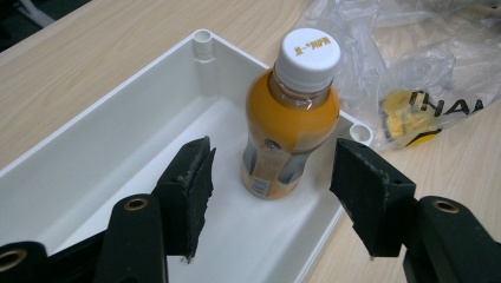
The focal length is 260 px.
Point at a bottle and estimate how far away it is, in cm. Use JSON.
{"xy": [293, 103], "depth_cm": 13.6}
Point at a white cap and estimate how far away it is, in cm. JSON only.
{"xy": [310, 51], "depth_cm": 12.1}
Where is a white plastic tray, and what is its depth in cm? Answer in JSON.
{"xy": [99, 162], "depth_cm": 24.0}
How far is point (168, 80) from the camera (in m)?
0.254
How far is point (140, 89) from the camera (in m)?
0.232
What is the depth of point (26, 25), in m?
1.339
